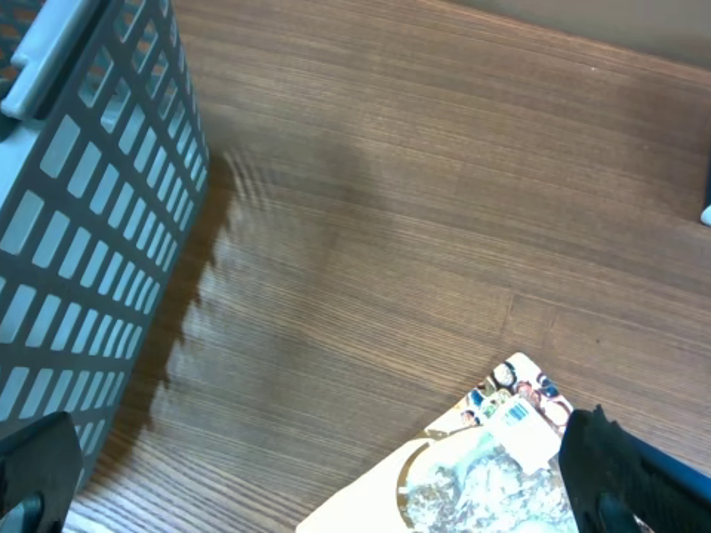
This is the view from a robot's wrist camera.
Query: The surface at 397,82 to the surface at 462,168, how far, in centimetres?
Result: 11.2 cm
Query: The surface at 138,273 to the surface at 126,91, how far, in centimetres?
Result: 12.9 cm
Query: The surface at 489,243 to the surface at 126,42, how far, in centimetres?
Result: 33.0 cm
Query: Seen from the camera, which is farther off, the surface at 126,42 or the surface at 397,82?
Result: The surface at 397,82
